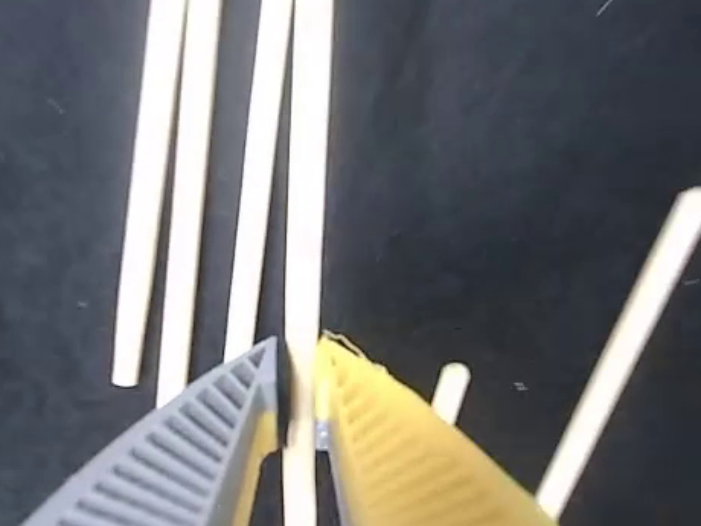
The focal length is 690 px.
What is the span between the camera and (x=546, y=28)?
13.5 cm

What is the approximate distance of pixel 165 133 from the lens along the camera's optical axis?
0.444ft

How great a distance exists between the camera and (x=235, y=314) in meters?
0.146

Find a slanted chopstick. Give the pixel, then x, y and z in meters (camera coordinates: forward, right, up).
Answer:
(628, 331), at (0.152, 0.059, -0.015)

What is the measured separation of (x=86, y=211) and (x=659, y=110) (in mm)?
117

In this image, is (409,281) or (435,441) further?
(409,281)

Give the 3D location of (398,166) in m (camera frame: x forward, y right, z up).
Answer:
(0.141, 0.010, 0.019)

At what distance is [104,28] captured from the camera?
130 mm

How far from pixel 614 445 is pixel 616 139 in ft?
0.222

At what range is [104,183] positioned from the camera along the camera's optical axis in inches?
5.43

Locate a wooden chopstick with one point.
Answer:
(307, 168)

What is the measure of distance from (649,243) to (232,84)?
3.61 inches

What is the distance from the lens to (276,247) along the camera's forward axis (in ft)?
0.471

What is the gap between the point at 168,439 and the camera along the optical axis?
0.101 m

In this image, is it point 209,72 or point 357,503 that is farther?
point 209,72

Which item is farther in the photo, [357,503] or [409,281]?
[409,281]

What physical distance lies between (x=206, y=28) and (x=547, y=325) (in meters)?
0.093

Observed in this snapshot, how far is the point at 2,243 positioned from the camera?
13.9 centimetres

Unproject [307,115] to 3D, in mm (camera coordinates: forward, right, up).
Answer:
(135, -9, 29)
